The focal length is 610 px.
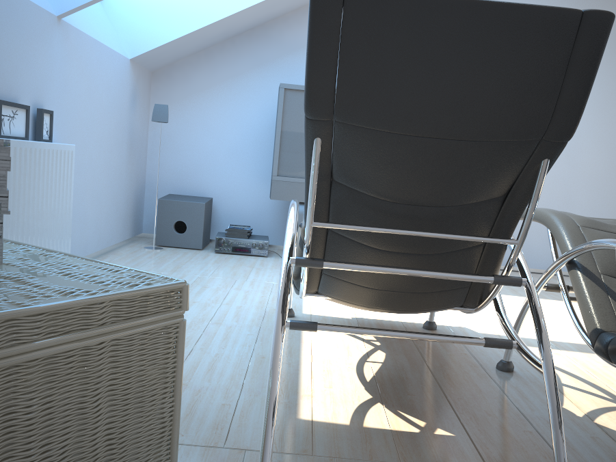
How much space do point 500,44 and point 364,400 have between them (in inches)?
49.8

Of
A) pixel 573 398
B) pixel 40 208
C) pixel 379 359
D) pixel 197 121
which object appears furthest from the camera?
pixel 197 121

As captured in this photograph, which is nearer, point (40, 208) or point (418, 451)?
point (418, 451)

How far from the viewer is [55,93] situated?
3.49m

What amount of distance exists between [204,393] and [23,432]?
994 millimetres

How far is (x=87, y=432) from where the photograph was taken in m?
1.23

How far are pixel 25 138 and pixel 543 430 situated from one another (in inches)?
106

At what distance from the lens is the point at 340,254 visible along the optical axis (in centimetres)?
201

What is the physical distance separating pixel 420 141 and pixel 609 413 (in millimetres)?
1356

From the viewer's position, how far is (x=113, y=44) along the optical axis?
4.47 meters

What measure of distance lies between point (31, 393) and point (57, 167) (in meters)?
2.44

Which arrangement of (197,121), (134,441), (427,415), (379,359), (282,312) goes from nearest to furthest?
(134,441) < (282,312) < (427,415) < (379,359) < (197,121)

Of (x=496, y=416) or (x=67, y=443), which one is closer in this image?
(x=67, y=443)

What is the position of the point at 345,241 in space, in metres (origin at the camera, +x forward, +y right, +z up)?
(1.96, 0.12, -0.03)

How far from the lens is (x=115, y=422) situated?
1.29 meters

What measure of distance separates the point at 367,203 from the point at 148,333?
0.80 meters

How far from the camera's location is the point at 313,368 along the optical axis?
2.42 metres

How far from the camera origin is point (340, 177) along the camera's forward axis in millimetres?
1802

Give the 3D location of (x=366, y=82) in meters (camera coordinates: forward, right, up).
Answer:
(1.56, 0.15, 0.38)

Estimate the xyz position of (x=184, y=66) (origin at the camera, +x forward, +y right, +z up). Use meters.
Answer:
(5.47, -1.11, 1.48)

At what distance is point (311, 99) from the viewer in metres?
1.59

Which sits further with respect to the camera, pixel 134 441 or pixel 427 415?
pixel 427 415

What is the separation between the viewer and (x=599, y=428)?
208 centimetres
